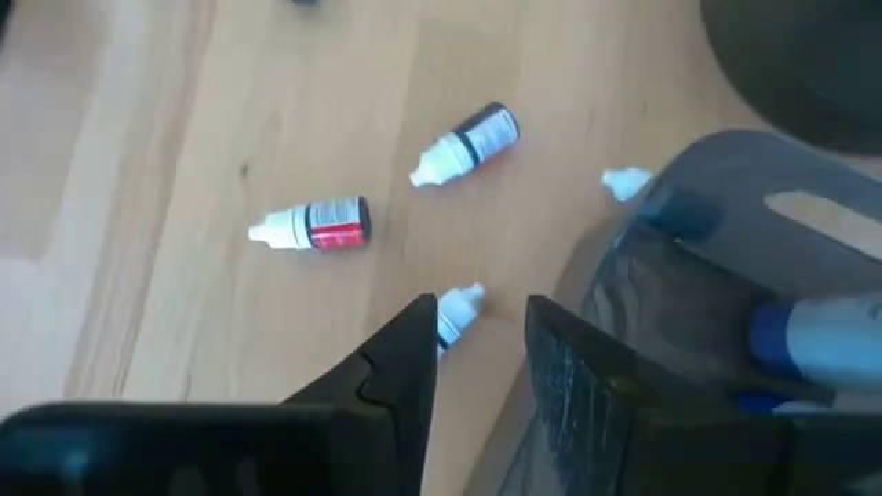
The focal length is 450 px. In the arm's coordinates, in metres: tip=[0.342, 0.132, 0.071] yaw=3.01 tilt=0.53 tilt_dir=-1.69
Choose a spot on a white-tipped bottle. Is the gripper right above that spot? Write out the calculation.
White-tipped bottle: at (459, 306)
Going straight down, the gripper lands at: (468, 324)
Error right in the image: about -0.004 m
Error up in the image: about 0.007 m
Image right, in the arm's axes = (cos(yaw), sin(yaw)) = (cos(3.01), sin(3.01)) = (-0.991, 0.131)
Image up, in the arm's axes = (-sin(yaw), cos(yaw)) = (-0.131, -0.991)
Move = error right * image right + error up * image up = -0.004 * (-0.991, 0.131) + 0.007 * (-0.131, -0.991) = (0.003, -0.007) m
New position = tip + move = (0.342, 0.132) + (0.003, -0.007) = (0.345, 0.125) m
Distance to move = sqrt(0.003^2 + (-0.007)^2) = 0.008 m
Lined up (within 0.02 m)? 0.008 < 0.02, so yes
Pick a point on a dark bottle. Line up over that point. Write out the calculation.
Dark bottle: at (469, 141)
Going straight down, the gripper lands at: (468, 324)
Error right in the image: about 0.000 m
Error up in the image: about 0.072 m
Image right, in the arm's axes = (cos(yaw), sin(yaw)) = (cos(3.01), sin(3.01)) = (-0.991, 0.131)
Image up, in the arm's axes = (-sin(yaw), cos(yaw)) = (-0.131, -0.991)
Move = error right * image right + error up * image up = 0.000 * (-0.991, 0.131) + 0.072 * (-0.131, -0.991) = (-0.009, -0.071) m
New position = tip + move = (0.342, 0.132) + (-0.009, -0.071) = (0.333, 0.061) m
Distance to move = sqrt((-0.009)^2 + (-0.071)^2) = 0.072 m
Lined up to begin with (within 0.02 m)? 0.072 >= 0.02, so no
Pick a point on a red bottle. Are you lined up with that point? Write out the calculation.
Red bottle: at (316, 225)
Going straight down, the gripper lands at: (468, 324)
Error right in the image: about -0.059 m
Error up in the image: about 0.038 m
Image right, in the arm's axes = (cos(yaw), sin(yaw)) = (cos(3.01), sin(3.01)) = (-0.991, 0.131)
Image up, in the arm's axes = (-sin(yaw), cos(yaw)) = (-0.131, -0.991)
Move = error right * image right + error up * image up = -0.059 * (-0.991, 0.131) + 0.038 * (-0.131, -0.991) = (0.053, -0.045) m
New position = tip + move = (0.342, 0.132) + (0.053, -0.045) = (0.395, 0.087) m
Distance to move = sqrt(0.053^2 + (-0.045)^2) = 0.070 m
Lined up (within 0.02 m)? 0.070 >= 0.02, so no
